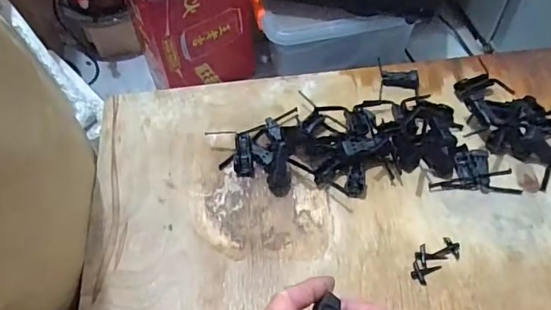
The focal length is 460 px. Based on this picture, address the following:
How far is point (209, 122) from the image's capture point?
22.47 inches

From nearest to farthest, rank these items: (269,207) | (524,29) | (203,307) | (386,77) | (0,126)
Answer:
(0,126) → (203,307) → (269,207) → (386,77) → (524,29)

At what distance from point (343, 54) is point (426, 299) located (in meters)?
0.649

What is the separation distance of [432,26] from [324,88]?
61.5 centimetres

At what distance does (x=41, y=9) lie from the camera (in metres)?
1.004

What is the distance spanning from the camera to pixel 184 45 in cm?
86.1

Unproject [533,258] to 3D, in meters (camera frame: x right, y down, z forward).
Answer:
(0.256, 0.103, 0.459)

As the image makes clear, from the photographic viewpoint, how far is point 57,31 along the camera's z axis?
1.043 metres

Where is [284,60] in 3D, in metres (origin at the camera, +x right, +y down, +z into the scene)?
(0.019, -0.207, 1.021)

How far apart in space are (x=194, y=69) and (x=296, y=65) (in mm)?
231

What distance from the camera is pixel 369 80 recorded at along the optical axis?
0.603 meters

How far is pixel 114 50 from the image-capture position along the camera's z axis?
106.3 cm

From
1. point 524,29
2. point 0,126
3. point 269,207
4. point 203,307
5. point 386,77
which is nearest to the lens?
point 0,126

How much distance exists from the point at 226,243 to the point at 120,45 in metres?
0.733

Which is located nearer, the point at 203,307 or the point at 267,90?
the point at 203,307

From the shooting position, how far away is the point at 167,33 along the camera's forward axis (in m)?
0.821

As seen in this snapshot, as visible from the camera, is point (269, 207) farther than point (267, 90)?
No

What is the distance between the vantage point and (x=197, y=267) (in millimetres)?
465

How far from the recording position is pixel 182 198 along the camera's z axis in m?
0.510

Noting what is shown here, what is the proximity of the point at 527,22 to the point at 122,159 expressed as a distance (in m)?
0.820

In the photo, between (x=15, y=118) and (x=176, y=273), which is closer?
(x=15, y=118)

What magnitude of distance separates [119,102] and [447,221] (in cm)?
41.9

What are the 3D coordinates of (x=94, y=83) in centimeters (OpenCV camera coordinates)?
(-40.3, -15.9, 103.7)
